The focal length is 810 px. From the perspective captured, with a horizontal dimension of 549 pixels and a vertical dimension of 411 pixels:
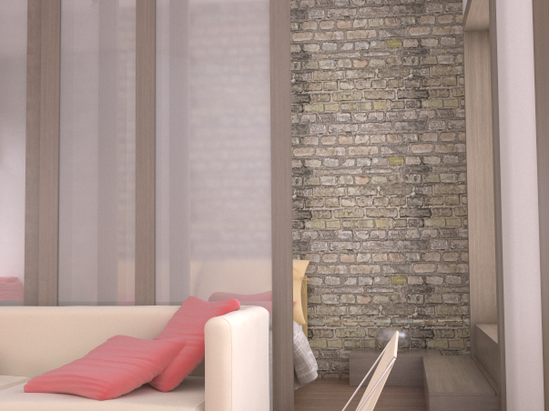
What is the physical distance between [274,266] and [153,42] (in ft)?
4.31

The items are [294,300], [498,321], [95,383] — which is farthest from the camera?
[294,300]

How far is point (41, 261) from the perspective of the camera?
13.9 ft

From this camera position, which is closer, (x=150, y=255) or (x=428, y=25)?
(x=150, y=255)

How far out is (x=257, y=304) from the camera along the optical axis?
13.1 ft

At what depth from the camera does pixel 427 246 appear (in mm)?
6660

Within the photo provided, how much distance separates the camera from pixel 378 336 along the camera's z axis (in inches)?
252

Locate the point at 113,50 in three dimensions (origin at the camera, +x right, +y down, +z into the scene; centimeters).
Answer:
(-84, -81, 426)

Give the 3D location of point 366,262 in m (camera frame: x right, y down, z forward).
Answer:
(0.77, 0.48, 6.73)

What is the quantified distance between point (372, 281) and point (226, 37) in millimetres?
3174

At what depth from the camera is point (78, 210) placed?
167 inches

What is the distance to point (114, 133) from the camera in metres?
4.23

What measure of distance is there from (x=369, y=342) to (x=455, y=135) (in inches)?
73.7

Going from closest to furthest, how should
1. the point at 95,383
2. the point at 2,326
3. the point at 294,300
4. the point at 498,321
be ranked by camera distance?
the point at 95,383 < the point at 2,326 < the point at 498,321 < the point at 294,300

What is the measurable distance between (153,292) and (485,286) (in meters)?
3.04

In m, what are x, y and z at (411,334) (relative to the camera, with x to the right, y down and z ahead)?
(1.14, 1.06, 6.63)

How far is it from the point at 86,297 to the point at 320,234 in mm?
2961

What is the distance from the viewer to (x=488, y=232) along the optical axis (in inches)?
243

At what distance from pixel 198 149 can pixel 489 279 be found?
300 centimetres

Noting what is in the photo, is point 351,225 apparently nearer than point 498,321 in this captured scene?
No

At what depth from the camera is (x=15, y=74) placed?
4392 mm

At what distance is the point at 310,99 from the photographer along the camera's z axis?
22.7 feet

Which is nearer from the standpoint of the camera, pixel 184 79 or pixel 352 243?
pixel 184 79
